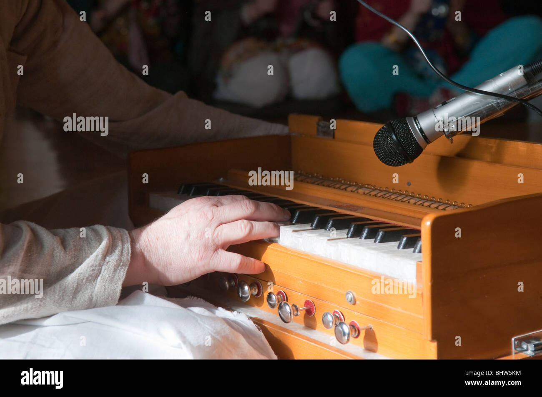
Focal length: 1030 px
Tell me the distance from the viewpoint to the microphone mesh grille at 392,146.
1.112 m
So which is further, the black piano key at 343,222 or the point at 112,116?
The point at 112,116
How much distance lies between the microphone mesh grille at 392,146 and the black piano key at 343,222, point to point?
0.108 m
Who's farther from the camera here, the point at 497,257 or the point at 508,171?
The point at 508,171
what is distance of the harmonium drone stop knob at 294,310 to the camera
1.074 m
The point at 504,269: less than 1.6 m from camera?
Yep
